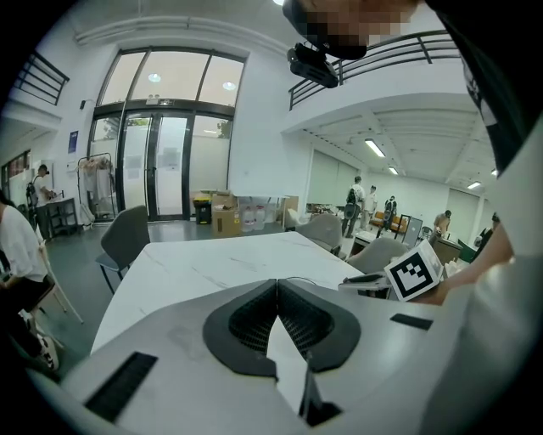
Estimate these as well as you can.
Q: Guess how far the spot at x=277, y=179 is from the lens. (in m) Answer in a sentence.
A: Its depth is about 3.17 meters.
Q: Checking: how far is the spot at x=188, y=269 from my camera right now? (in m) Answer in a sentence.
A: I'd say 0.29 meters.
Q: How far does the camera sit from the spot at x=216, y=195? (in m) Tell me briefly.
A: Estimated at 2.30 meters.
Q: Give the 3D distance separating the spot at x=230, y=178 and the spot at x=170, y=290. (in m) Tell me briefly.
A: Roughly 2.73 meters.
